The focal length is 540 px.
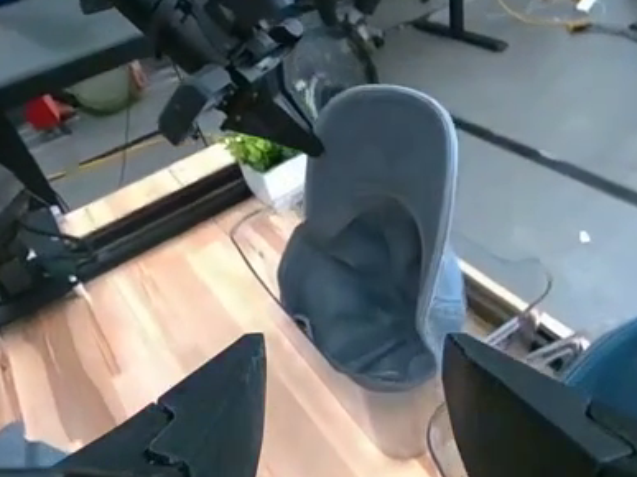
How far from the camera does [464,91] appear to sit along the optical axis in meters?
2.770

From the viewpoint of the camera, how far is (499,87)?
2.730m

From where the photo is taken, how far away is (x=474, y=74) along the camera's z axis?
2897 mm

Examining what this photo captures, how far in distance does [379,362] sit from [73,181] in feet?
8.611

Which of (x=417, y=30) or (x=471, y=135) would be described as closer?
(x=471, y=135)

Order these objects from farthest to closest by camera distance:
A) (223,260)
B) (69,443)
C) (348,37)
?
(348,37), (223,260), (69,443)

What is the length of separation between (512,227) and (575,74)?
4.142 feet

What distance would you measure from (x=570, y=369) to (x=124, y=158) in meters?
2.737

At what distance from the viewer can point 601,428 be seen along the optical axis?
0.216ft

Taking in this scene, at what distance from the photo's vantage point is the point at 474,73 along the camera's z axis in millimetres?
2915

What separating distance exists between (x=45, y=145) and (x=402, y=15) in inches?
94.95

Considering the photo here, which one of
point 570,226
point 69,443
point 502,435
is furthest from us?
point 570,226

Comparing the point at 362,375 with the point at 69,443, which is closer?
the point at 362,375

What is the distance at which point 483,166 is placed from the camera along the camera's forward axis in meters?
2.212

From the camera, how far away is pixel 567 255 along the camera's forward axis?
5.661ft

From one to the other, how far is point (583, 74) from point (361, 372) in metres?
2.763

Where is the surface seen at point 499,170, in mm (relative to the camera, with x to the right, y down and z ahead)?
(728, -272, 2171)

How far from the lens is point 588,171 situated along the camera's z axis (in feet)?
6.764

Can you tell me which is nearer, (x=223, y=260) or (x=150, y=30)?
(x=150, y=30)

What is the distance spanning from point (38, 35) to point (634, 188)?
1914 millimetres

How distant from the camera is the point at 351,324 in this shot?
1.367 ft

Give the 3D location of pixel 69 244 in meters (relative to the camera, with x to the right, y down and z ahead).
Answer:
(-0.320, 0.008, 0.683)

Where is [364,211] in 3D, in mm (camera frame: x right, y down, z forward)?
(35, -20, 406)
